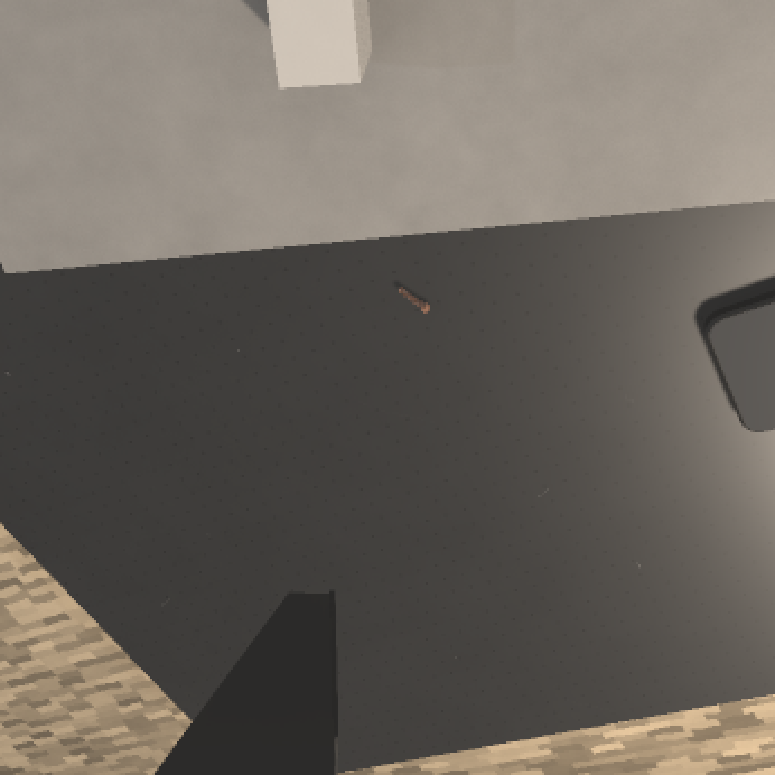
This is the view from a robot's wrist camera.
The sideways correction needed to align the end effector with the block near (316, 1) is 2 inches to the left.
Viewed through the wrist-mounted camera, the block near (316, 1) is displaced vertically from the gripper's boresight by 3 inches up.
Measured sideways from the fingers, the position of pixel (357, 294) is 1 inch to the left.
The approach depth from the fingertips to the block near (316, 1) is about 10 inches.
